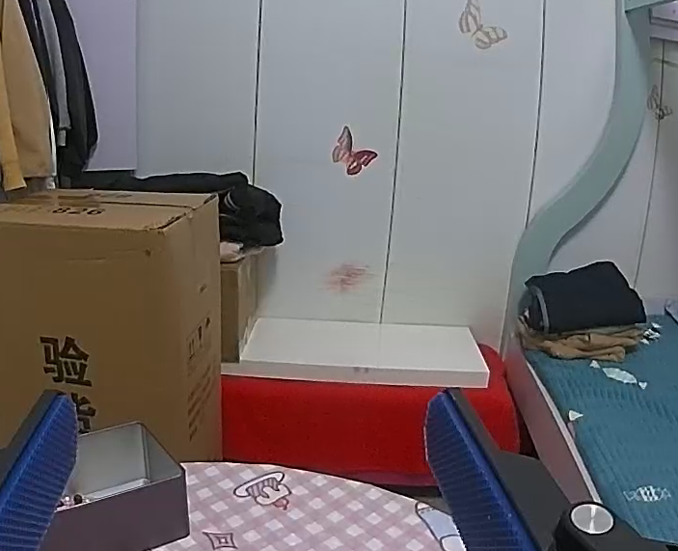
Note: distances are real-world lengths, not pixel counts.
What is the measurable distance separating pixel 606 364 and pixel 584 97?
737 mm

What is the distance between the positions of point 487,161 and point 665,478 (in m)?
0.98

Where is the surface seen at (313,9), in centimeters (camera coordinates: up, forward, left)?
(72.2, 151.3, 5.3)

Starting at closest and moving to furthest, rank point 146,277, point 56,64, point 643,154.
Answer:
point 146,277 < point 56,64 < point 643,154

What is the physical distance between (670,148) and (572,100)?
36.1 centimetres

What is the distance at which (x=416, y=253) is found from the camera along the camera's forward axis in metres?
1.71

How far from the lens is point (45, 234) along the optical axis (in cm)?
95.9

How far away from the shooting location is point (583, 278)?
1.53 meters

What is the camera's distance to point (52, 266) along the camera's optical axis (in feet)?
3.21

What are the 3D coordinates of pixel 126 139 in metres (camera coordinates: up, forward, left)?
(0.382, 1.570, 0.591)

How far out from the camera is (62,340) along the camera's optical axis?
1.03 m

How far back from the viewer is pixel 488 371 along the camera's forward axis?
4.844ft

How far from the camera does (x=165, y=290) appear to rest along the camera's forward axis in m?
0.99

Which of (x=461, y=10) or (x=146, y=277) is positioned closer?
(x=146, y=277)

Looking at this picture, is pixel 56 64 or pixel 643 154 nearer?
pixel 56 64

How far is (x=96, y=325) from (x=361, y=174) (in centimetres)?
89.1

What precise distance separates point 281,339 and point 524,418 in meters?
0.69

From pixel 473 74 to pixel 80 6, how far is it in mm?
1112

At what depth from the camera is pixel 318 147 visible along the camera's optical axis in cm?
162.7

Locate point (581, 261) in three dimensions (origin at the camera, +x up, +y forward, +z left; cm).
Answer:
(3.3, 168.8, -72.9)

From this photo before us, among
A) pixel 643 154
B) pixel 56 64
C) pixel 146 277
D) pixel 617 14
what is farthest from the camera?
pixel 643 154

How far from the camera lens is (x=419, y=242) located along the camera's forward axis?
1701 millimetres

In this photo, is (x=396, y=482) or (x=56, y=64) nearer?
(x=56, y=64)
